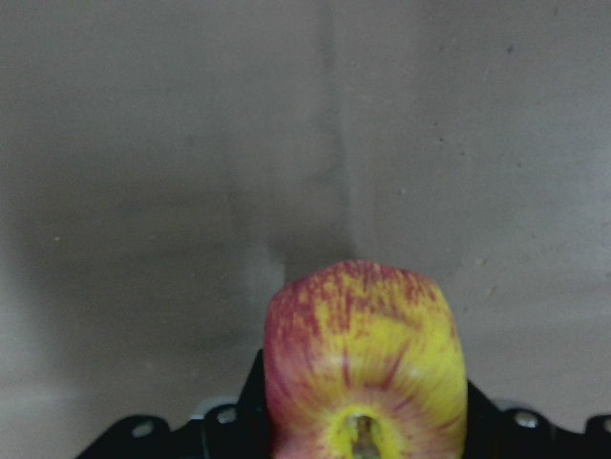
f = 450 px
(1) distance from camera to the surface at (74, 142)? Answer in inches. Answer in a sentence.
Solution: The camera sees the surface at (74, 142) at a depth of 6.0 inches.
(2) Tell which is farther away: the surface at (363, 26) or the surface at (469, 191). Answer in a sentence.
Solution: Of the surface at (363, 26) and the surface at (469, 191), the one sitting further away is the surface at (469, 191).
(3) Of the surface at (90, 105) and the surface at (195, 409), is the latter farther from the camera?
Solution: Yes
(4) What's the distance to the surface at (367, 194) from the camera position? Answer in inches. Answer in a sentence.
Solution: From where the picture was taken, the surface at (367, 194) is about 6.5 inches away.
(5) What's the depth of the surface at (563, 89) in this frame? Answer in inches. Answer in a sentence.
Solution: In camera coordinates, the surface at (563, 89) has a depth of 6.2 inches.
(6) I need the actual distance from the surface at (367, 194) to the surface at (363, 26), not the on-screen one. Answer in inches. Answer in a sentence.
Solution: A straight line from the surface at (367, 194) to the surface at (363, 26) would be 2.3 inches long.
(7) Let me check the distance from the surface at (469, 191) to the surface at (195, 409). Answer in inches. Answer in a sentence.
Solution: The straight-line distance between the surface at (469, 191) and the surface at (195, 409) is 5.7 inches.
